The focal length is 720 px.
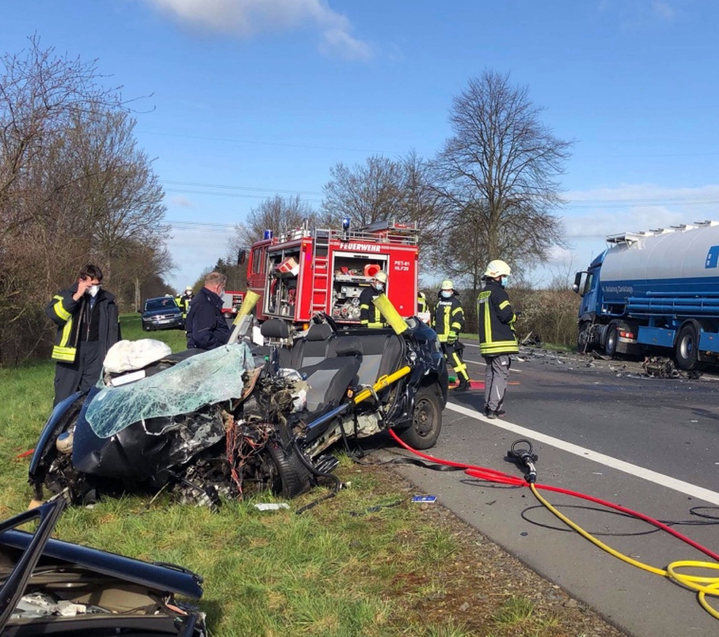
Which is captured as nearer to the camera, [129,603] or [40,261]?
[129,603]

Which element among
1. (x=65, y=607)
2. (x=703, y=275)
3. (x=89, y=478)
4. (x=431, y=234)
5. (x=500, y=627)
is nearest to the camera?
(x=65, y=607)

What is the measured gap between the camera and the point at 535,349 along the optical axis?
23.5 metres

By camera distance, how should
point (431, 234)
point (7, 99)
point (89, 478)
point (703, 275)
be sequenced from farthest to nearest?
point (431, 234) → point (703, 275) → point (7, 99) → point (89, 478)

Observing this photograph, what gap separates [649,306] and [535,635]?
16.6m

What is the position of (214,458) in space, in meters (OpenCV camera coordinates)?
(-1.01, 0.98, 5.04)

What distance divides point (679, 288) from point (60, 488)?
15.6 metres

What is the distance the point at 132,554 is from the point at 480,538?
2.15 meters

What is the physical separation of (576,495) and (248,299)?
3466 mm

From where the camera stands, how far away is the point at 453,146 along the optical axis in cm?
3862

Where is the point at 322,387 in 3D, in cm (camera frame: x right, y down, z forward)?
(-32, 59, 615)

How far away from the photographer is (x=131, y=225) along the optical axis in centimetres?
3594

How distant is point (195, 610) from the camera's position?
236 cm

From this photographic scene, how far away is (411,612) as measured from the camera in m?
3.58

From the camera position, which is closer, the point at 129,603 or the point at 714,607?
the point at 129,603

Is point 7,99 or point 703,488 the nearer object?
point 703,488

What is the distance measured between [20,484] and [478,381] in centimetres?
857

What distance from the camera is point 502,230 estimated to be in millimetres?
37750

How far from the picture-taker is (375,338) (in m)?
7.11

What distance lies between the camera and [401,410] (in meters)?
6.67

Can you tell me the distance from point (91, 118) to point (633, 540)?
13344mm

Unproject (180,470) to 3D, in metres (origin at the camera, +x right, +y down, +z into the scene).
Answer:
(-1.24, 1.06, 5.02)

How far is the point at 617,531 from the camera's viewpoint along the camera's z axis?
4699 millimetres
